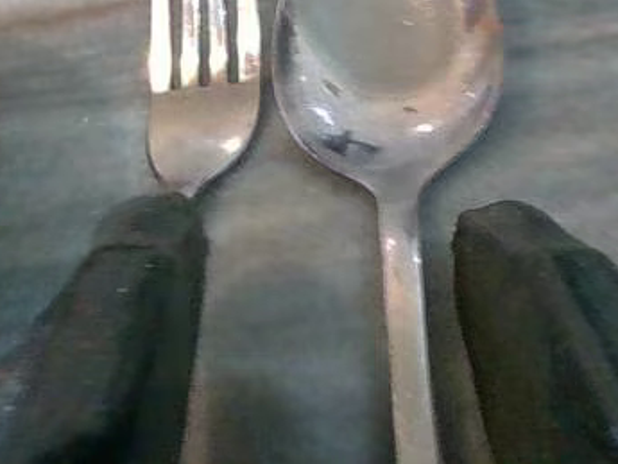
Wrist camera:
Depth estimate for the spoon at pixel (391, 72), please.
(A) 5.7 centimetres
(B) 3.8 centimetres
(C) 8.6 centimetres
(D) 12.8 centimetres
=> (D)
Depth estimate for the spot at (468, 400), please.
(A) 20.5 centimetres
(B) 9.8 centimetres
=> (B)
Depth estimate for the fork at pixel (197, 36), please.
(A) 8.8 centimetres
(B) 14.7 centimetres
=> (B)
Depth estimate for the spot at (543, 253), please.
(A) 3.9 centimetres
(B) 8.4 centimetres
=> (B)
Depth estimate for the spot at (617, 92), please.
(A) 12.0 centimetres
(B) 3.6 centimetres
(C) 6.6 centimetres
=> (A)
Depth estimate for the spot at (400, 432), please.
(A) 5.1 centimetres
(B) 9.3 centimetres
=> (B)
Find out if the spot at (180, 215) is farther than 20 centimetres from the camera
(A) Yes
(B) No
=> (B)
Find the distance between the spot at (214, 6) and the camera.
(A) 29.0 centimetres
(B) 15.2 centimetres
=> (B)
